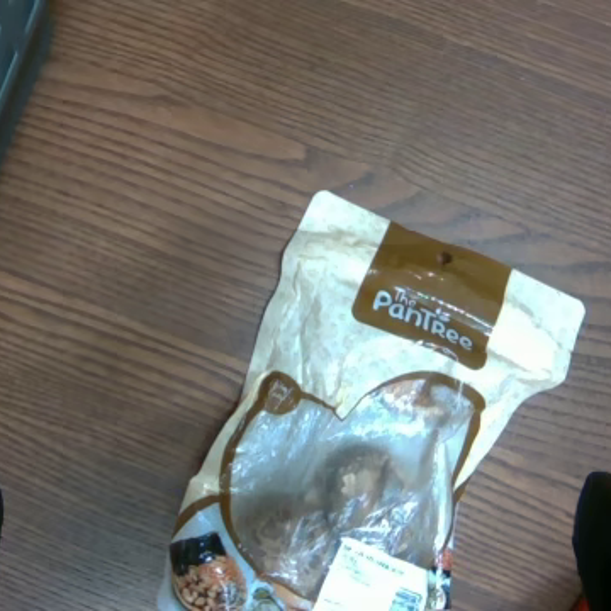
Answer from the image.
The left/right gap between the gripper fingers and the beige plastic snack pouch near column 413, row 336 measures 6 cm right.
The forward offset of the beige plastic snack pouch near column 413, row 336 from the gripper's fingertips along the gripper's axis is 16 cm.
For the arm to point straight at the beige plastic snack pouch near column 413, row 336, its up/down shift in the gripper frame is 6 cm down.
